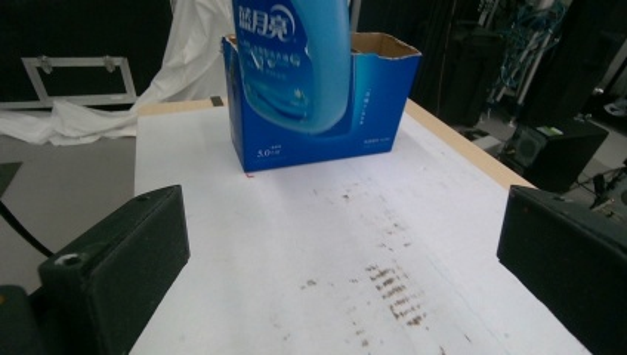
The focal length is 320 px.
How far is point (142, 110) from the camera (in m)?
0.583
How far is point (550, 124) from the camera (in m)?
1.460
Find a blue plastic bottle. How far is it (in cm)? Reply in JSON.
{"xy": [293, 33], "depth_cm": 18.3}
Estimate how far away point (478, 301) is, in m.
0.319
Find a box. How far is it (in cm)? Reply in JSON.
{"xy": [271, 147], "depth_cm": 44.2}
